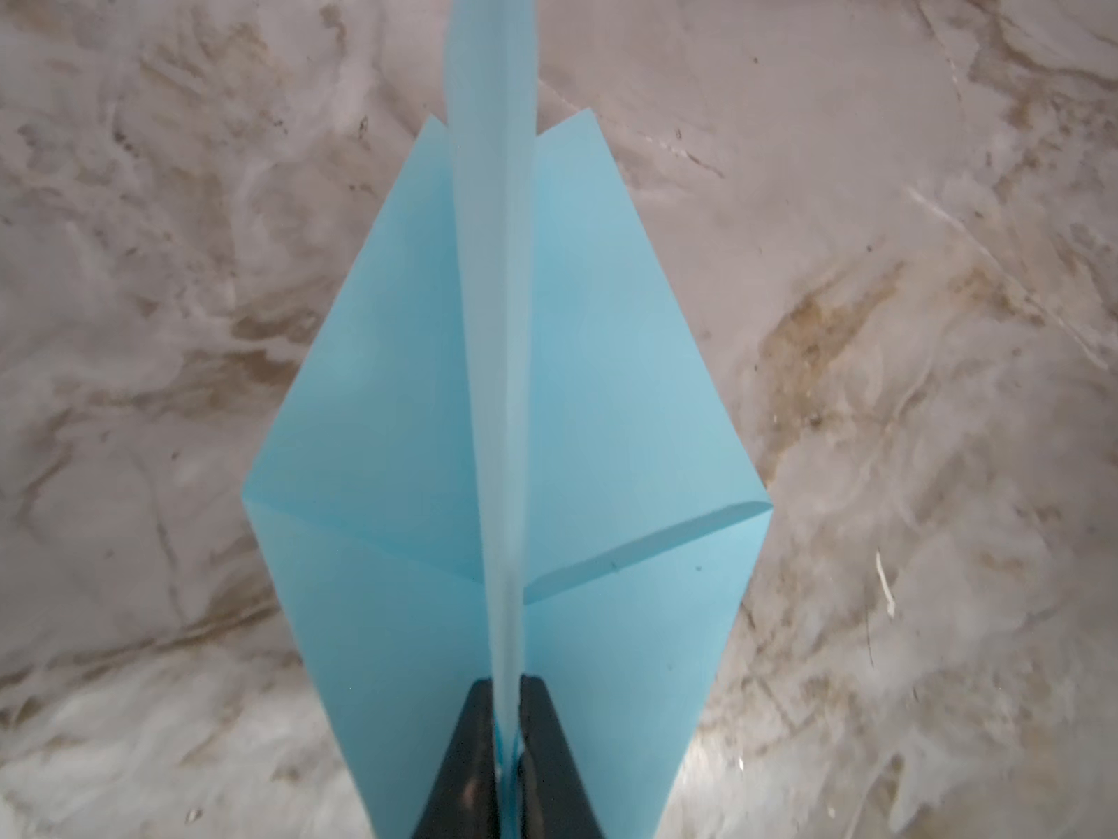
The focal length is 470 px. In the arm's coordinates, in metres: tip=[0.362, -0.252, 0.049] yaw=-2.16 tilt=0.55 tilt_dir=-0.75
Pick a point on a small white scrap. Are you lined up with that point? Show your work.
Small white scrap: at (876, 551)
Where the gripper would land: (491, 647)
Error right in the image ~ 0.118 m
Error up in the image ~ 0.023 m
Image right, in the arm's axes = (cos(yaw), sin(yaw)) = (cos(-2.16), sin(-2.16)) = (-0.556, -0.831)
Image up, in the arm's axes = (-sin(yaw), cos(yaw)) = (0.831, -0.556)
Move = error right * image right + error up * image up = 0.118 * (-0.556, -0.831) + 0.023 * (0.831, -0.556) = (-0.046, -0.111) m
Target = tip + move = (0.362, -0.252) + (-0.046, -0.111) = (0.316, -0.363) m
Length of the move = sqrt((-0.046)**2 + (-0.111)**2) = 0.120 m
Lined up (within 0.02 m)? 0.120 >= 0.02, so no
